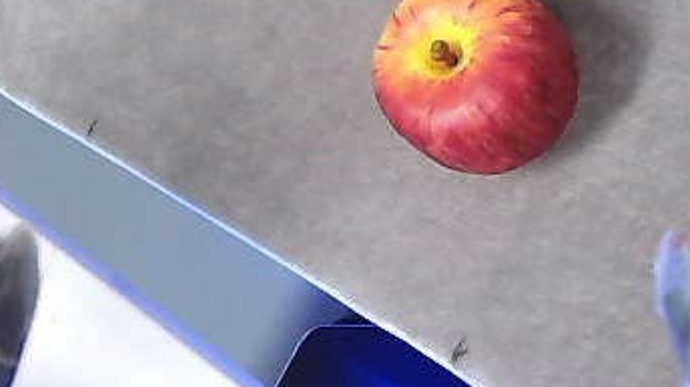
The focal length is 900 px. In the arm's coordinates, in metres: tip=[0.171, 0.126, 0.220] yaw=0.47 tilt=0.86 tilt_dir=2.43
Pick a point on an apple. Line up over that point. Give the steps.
Apple: at (476, 71)
Going straight down, the gripper lands at: (594, 385)
Gap right in the picture ≈ -0.019 m
Gap up in the picture ≈ 0.094 m
Picture right, in the arm's axes = (cos(yaw), sin(yaw)) = (cos(0.47), sin(0.47)) = (0.892, 0.453)
Picture up, in the arm's axes = (-sin(yaw), cos(yaw)) = (-0.453, 0.892)
Move = gap right × picture right + gap up × picture up = -0.019 × (0.892, 0.453) + 0.094 × (-0.453, 0.892) = (-0.060, 0.075) m
Target = tip + move = (0.171, 0.126) + (-0.060, 0.075) = (0.111, 0.201) m
Distance to move = √((-0.060)² + 0.075²) = 0.096 m
Lined up already (within 0.02 m)? 0.096 ≥ 0.02, so no
